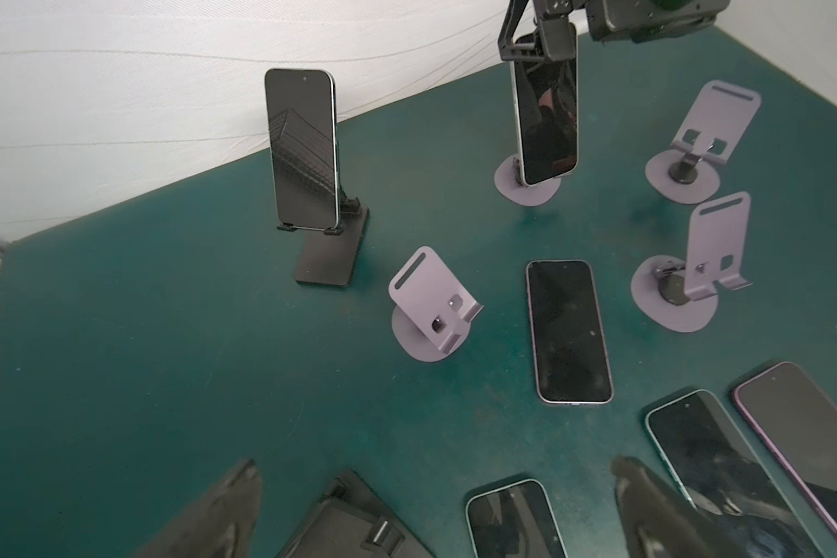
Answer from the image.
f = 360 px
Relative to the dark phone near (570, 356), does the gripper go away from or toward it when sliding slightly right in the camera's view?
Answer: Toward.
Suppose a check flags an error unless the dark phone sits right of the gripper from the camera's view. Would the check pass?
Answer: Yes.
